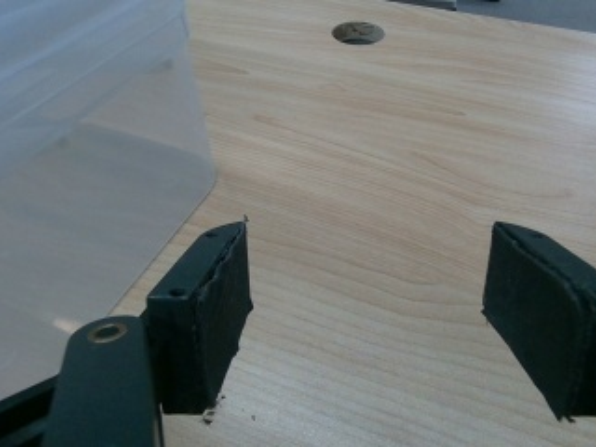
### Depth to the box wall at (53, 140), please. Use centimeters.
Approximately 14.4 cm.

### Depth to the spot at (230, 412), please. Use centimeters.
Approximately 16.3 cm.

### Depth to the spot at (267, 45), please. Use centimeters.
Approximately 36.6 cm.

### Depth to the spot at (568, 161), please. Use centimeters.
Approximately 24.6 cm.

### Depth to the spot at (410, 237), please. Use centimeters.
Approximately 21.4 cm.

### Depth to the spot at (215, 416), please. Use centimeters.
Approximately 16.3 cm.

